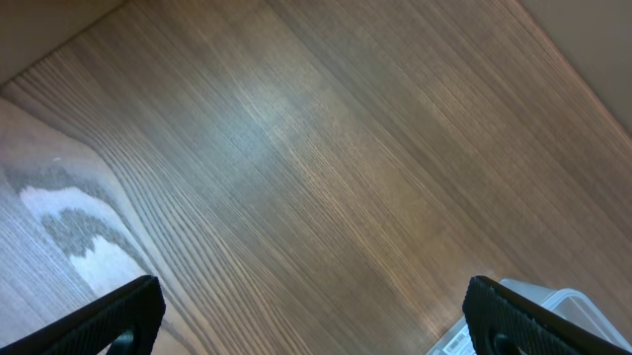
the container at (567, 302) in-plane end effector correction: 24.6 cm to the right, 17.4 cm down
the container forward distance from tips along the gripper's pointing direction: 15.6 cm
